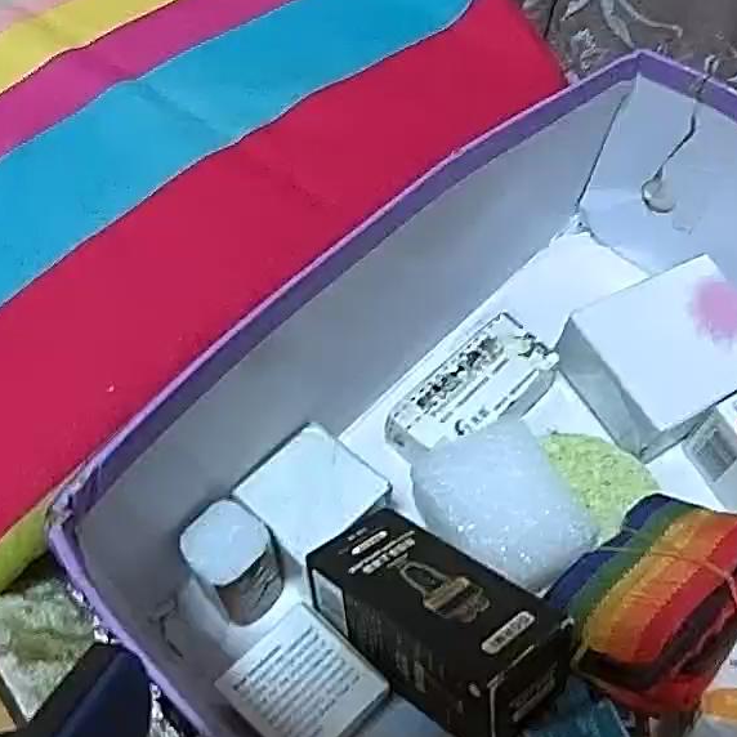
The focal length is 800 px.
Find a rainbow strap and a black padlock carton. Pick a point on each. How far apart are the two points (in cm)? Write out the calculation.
Rainbow strap: at (661, 612), depth: about 22.3 cm
Black padlock carton: at (442, 631), depth: about 21.8 cm
Offset across the image: about 6.3 cm
Depth offset = 22.3 - 21.8 = 0.5 cm
Distance = sqrt(offset across the image^2 + depth offset^2) = sqrt(6.3^2 + 0.5^2) = 6.3 cm
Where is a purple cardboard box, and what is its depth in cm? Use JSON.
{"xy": [376, 237], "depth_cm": 24.0}
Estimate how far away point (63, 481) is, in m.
0.188
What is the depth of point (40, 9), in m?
0.290
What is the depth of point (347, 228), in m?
0.242
